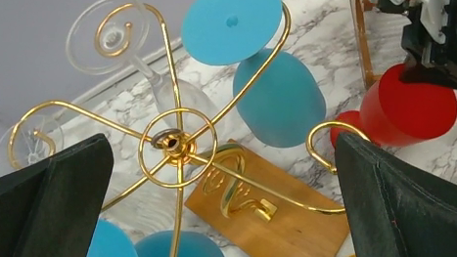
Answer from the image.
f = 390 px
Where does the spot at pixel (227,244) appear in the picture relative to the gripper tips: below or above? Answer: below
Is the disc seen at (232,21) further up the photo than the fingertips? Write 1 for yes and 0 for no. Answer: 1
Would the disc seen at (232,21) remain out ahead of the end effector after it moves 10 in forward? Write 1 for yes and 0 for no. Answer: 0
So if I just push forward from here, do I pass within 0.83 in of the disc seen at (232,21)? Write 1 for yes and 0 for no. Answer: 0
